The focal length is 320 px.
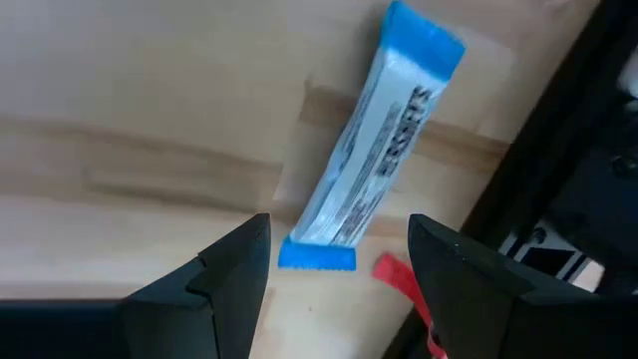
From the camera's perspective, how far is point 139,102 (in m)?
0.091

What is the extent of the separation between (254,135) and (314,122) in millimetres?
20

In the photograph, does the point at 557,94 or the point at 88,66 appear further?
the point at 557,94

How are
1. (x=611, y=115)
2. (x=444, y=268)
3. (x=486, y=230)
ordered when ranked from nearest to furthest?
1. (x=444, y=268)
2. (x=611, y=115)
3. (x=486, y=230)

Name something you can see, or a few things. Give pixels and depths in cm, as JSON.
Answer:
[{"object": "blue-and-white wrapped bar", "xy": [371, 150], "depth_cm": 10.6}]

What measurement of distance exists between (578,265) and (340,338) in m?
0.125

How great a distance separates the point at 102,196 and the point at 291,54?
74 millimetres

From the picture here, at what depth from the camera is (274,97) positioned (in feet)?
0.329

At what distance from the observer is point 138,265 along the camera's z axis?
117 mm

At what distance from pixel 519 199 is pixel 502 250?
0.025 meters

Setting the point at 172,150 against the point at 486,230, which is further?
the point at 486,230

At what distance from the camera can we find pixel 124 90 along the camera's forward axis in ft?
0.291

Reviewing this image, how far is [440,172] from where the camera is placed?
133mm

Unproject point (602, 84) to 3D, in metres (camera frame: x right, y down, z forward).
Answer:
(0.102, -0.033, 0.115)

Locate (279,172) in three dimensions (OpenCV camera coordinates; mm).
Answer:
(-13, -2, 113)

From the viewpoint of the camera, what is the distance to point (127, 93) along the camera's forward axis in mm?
89

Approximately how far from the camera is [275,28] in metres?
0.091

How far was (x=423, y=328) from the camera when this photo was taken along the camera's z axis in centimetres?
17.3
